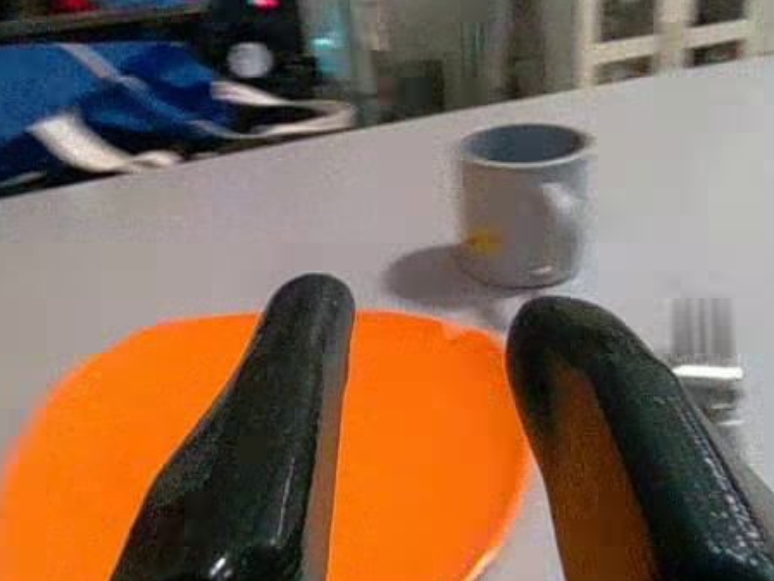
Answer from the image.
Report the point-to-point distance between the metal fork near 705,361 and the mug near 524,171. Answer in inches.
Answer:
5.0
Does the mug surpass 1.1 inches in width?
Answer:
yes
